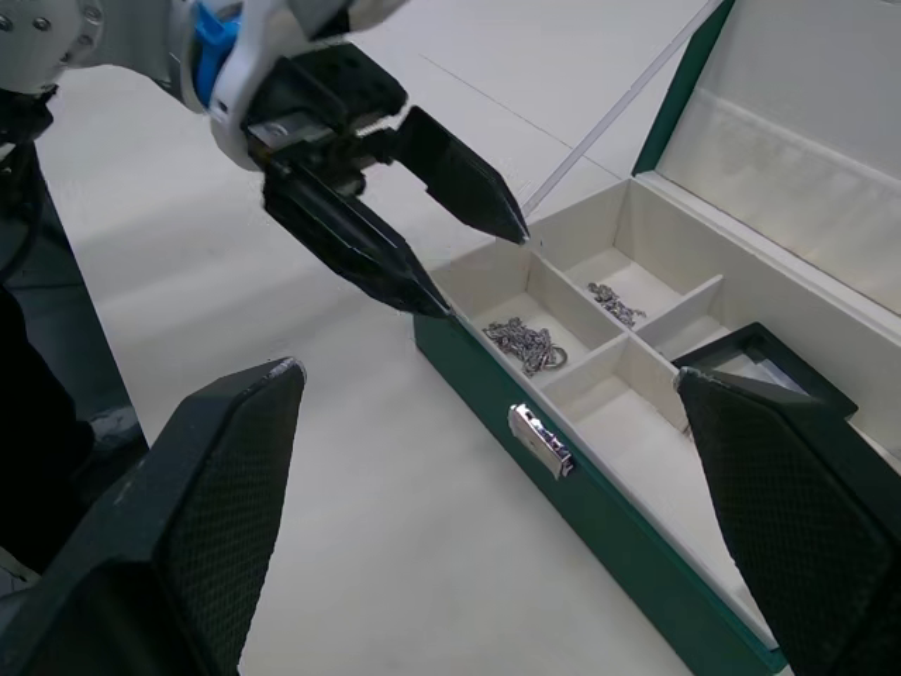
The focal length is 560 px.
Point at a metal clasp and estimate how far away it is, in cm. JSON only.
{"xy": [527, 428], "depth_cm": 24.1}
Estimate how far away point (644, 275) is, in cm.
37.2
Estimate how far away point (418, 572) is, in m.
0.251
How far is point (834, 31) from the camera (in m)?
0.271
